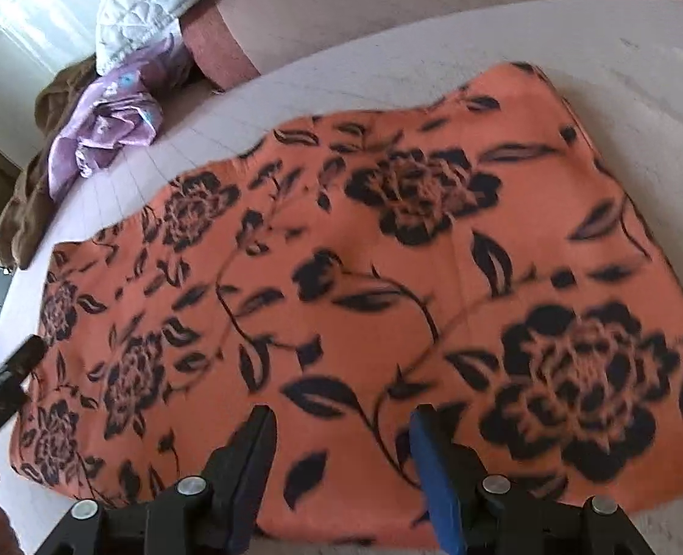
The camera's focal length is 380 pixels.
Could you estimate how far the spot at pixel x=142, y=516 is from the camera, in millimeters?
It's about 62 millimeters away.
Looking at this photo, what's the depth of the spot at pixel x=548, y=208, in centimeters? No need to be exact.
Close to 15 centimeters.
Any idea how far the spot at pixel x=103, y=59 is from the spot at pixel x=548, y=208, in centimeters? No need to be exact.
Around 58 centimeters.
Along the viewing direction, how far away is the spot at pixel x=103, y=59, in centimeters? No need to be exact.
About 39 centimeters from the camera.
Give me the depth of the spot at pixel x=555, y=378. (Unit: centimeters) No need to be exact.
Approximately 11 centimeters.
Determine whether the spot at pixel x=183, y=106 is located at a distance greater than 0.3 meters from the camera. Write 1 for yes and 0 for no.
1
